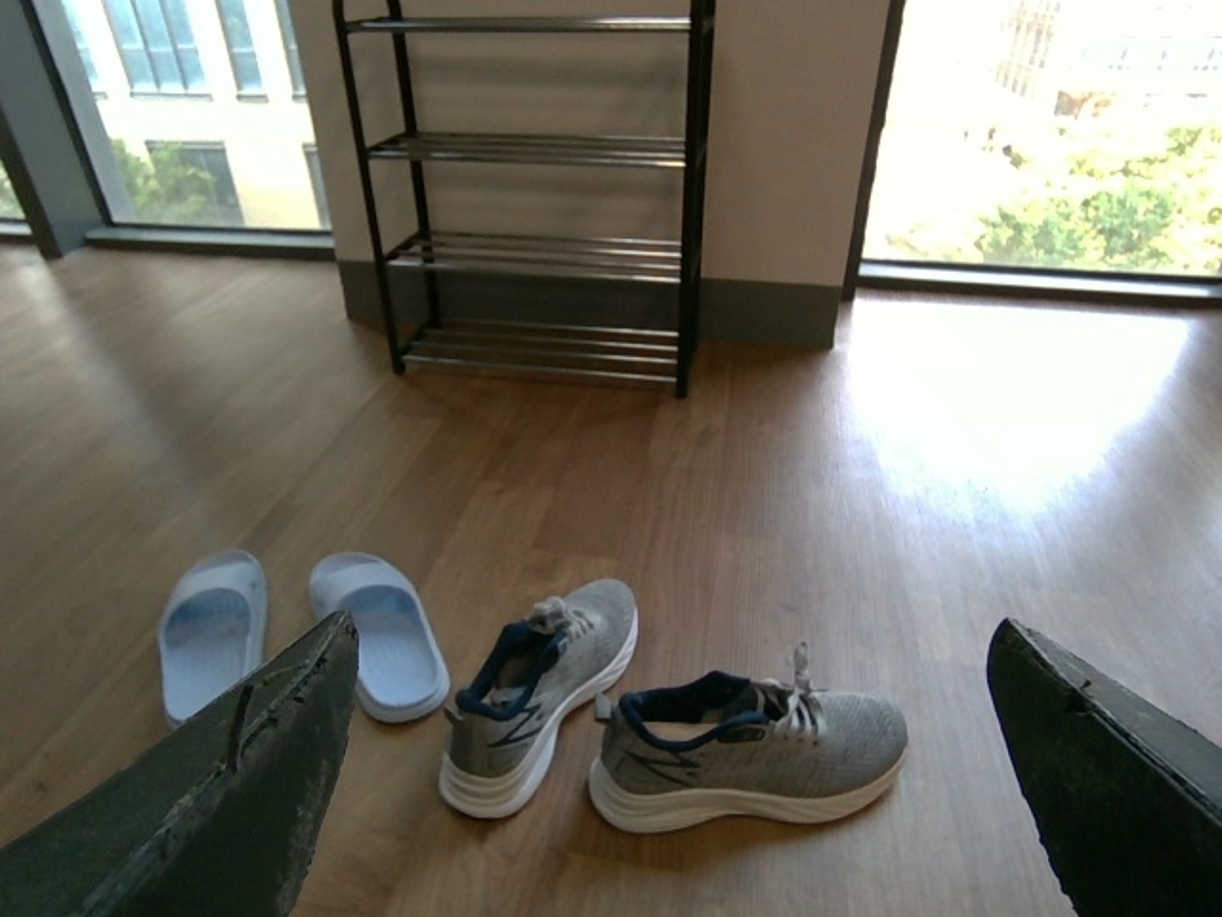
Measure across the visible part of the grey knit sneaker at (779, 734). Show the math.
Physical size ≈ 25.1 cm
Edges: (603, 745), (906, 727)
Apparent size = √((906 − 603)² + (745 − 727)²) = 304 px
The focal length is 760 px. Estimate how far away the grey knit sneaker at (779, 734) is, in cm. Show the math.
Distance = focal length × physical size / apparent size = 760 × 25.1 / 304 = 62.8 cm
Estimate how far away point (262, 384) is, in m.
1.270
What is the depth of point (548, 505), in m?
0.973
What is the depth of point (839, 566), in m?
0.875
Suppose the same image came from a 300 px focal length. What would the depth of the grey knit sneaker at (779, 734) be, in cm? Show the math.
Distance = focal length × physical size / apparent size = 300 × 25.1 / 304 = 24.8 cm
